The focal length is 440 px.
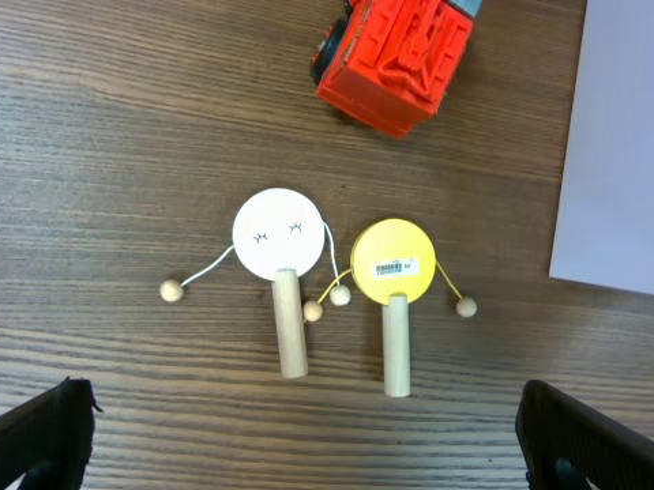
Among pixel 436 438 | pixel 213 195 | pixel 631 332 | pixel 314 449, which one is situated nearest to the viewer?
pixel 213 195

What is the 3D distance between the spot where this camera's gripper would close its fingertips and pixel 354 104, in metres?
0.158

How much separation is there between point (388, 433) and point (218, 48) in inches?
9.59

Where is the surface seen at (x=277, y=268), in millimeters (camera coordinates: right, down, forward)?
(-27, 13, 237)

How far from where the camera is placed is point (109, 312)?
22.7 centimetres

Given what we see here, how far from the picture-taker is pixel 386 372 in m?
0.255

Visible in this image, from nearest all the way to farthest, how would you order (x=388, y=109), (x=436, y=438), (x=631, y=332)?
(x=388, y=109)
(x=436, y=438)
(x=631, y=332)

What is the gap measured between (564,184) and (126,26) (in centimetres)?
27.3

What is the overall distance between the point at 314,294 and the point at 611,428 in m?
0.189

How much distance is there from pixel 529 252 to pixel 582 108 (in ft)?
0.311

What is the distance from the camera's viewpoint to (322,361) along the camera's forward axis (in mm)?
258

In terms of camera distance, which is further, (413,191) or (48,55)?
(413,191)

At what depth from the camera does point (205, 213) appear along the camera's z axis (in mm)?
236

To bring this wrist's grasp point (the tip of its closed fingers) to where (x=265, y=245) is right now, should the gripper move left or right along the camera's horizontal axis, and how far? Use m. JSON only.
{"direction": "left", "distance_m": 0.028}

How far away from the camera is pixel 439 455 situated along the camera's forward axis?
28.1cm

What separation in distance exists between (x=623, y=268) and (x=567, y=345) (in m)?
0.081

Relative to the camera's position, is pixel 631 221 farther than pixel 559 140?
No

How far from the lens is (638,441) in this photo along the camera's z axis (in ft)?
0.224

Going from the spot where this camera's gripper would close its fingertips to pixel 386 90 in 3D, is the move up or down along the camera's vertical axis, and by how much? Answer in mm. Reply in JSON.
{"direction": "up", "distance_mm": 100}

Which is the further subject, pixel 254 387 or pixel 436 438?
pixel 436 438

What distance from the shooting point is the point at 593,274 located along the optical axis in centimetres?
25.9

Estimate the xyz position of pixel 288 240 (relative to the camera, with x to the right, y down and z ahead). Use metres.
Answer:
(-0.021, -0.003, 0.238)

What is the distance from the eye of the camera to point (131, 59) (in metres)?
0.222

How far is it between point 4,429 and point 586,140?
30.8 cm

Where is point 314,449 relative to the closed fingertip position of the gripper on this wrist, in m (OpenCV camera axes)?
(-0.003, 0.087, 0.165)

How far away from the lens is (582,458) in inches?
2.99

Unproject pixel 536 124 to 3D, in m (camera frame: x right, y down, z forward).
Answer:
(0.132, -0.076, 0.283)
